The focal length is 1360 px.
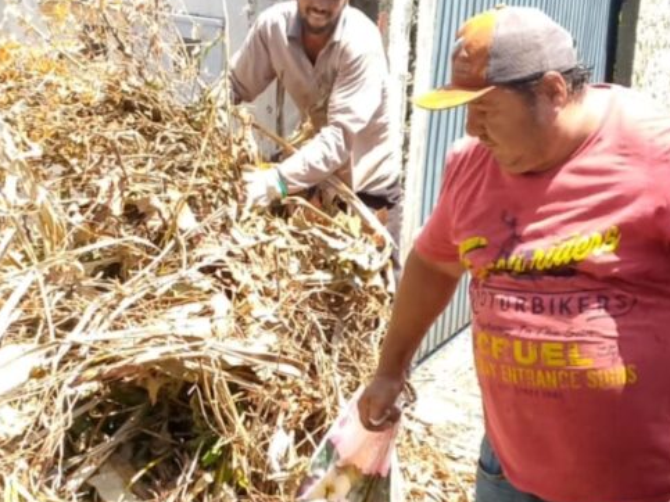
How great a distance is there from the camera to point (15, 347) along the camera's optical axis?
3854 millimetres

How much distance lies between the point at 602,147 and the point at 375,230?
1.88 metres

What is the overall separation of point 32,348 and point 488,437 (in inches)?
56.0

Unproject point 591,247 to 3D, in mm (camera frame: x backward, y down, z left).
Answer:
(-2727, -7, -510)

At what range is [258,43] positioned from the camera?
16.8 feet

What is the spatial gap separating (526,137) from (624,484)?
72cm

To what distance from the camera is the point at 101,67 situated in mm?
4736

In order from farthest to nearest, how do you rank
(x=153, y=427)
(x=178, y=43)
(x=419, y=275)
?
(x=178, y=43) > (x=153, y=427) > (x=419, y=275)

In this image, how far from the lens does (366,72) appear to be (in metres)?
4.93

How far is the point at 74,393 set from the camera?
380 centimetres

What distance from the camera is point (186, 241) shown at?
13.8 ft

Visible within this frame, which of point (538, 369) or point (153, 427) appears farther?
point (153, 427)

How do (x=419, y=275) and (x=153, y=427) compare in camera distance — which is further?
(x=153, y=427)

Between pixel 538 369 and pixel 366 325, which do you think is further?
pixel 366 325

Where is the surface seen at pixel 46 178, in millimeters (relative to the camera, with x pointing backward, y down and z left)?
(-4448, -239, 947)

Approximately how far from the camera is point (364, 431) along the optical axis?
328 cm

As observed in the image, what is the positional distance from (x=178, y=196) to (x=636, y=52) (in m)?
6.18

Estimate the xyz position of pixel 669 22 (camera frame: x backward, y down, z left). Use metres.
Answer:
(-10.63, -1.77, -2.59)

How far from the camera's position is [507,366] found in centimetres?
284

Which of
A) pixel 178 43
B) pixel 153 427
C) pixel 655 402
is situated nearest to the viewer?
pixel 655 402

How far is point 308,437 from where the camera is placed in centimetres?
405

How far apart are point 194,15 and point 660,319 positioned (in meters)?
3.72

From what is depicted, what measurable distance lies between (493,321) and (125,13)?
2.48 m
